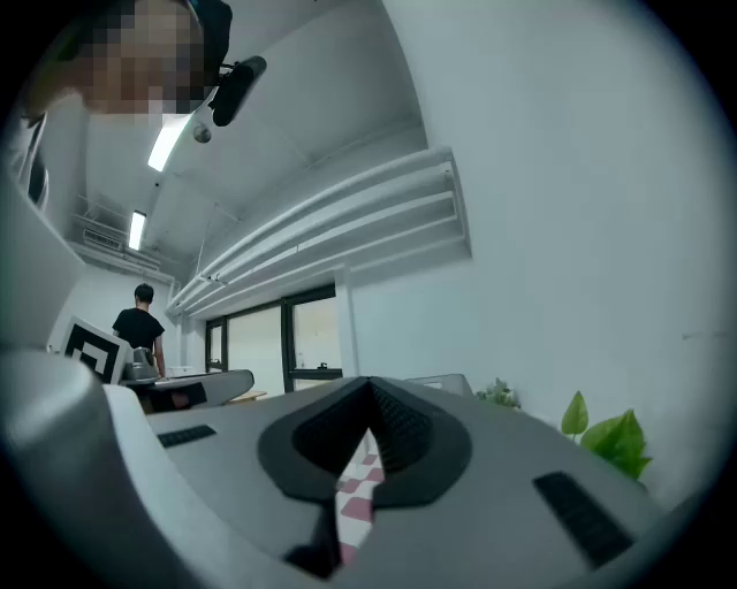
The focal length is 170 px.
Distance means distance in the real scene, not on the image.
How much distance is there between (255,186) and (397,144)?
200.3 centimetres

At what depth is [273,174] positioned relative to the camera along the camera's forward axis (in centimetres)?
189.4

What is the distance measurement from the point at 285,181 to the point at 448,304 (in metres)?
2.531

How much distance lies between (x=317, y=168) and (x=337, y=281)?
166.5cm

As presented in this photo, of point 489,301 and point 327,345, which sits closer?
point 489,301

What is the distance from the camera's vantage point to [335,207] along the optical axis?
3.978 ft

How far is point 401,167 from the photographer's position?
0.843 metres

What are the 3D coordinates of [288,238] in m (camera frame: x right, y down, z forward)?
(-0.647, -0.425, 1.283)

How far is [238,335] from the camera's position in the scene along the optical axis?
2159 mm

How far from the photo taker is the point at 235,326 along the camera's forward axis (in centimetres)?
224.4

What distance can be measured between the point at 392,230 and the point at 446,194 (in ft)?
1.658

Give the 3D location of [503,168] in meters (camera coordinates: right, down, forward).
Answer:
(0.425, -0.388, 0.391)

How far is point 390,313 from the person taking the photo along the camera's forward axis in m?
1.189

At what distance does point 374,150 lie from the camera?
163.6 centimetres

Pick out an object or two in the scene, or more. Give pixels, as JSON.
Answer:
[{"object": "person", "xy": [139, 329]}]

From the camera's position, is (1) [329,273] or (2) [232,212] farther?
(2) [232,212]

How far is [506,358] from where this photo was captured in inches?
28.97

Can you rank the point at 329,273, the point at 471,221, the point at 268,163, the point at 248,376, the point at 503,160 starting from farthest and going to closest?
the point at 268,163 → the point at 329,273 → the point at 471,221 → the point at 503,160 → the point at 248,376
